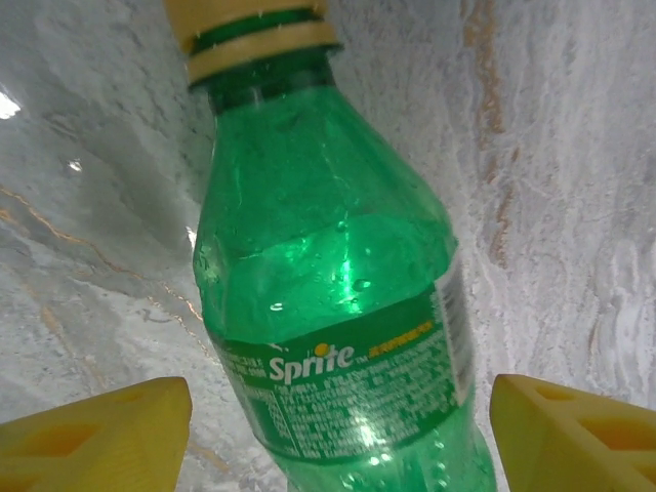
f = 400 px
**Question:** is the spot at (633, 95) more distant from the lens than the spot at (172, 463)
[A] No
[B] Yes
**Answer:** [B] Yes

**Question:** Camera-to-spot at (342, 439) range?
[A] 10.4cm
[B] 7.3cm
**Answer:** [B] 7.3cm

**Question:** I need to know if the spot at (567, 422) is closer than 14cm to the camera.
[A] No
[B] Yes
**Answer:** [B] Yes

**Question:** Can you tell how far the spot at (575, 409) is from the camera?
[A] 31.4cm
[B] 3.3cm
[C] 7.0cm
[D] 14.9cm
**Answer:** [C] 7.0cm

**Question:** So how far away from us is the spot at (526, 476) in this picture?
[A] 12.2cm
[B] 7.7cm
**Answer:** [B] 7.7cm

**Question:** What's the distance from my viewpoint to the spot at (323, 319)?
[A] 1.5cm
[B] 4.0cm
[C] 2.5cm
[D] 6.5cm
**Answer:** [D] 6.5cm

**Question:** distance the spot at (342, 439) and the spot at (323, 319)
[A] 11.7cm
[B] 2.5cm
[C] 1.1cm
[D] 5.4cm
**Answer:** [B] 2.5cm

